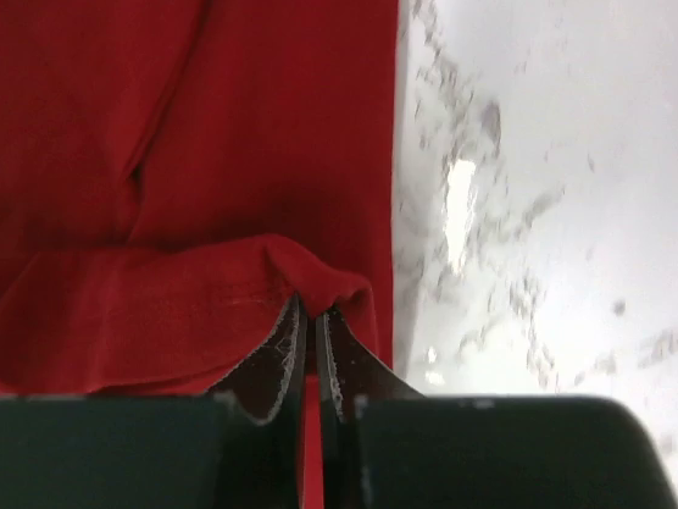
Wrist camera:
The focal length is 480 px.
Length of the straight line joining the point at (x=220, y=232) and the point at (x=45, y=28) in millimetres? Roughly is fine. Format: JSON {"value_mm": 103}
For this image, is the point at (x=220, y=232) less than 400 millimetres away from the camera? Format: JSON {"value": true}
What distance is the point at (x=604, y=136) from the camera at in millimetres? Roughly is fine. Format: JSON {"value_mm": 181}
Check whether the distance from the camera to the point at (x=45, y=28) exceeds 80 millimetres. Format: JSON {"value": true}
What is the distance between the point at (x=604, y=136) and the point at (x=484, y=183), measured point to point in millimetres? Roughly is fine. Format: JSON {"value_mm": 46}
